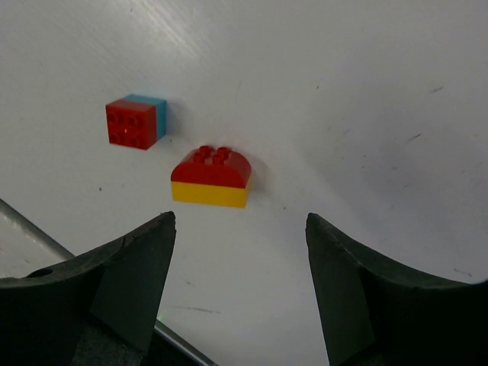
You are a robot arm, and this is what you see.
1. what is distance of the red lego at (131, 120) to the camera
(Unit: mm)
222 millimeters
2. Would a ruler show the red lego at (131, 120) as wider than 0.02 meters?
yes
